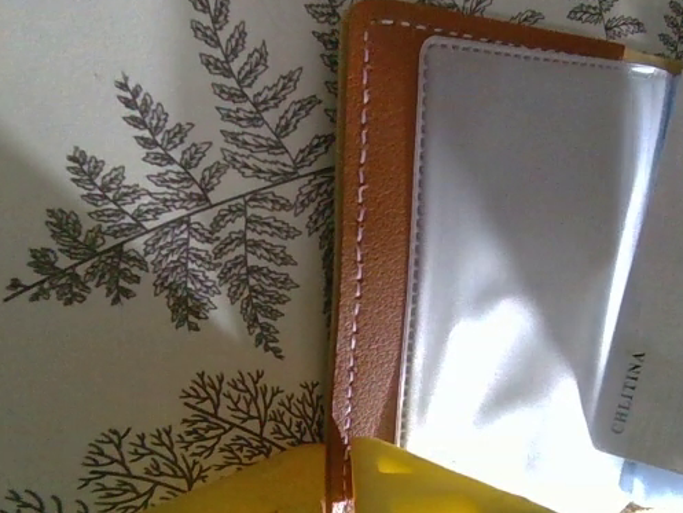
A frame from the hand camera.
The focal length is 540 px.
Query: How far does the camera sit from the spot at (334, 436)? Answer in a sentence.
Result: Judging by eye, the spot at (334, 436) is 3.6 inches from the camera.
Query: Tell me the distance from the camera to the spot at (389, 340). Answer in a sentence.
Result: In this image, the depth of the spot at (389, 340) is roughly 3.6 inches.
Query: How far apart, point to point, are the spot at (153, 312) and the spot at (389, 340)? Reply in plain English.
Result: Straight-line distance, the spot at (153, 312) to the spot at (389, 340): 1.5 inches.
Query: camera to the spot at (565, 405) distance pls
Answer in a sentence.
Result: The spot at (565, 405) is at a depth of 4.4 inches.
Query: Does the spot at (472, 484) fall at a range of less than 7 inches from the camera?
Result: Yes
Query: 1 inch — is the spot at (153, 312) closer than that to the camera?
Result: No
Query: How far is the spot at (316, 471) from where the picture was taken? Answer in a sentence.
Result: The distance from the camera to the spot at (316, 471) comes out to 3.1 inches.
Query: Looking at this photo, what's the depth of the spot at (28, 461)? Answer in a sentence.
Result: The scene depth at the spot at (28, 461) is 2.9 inches.
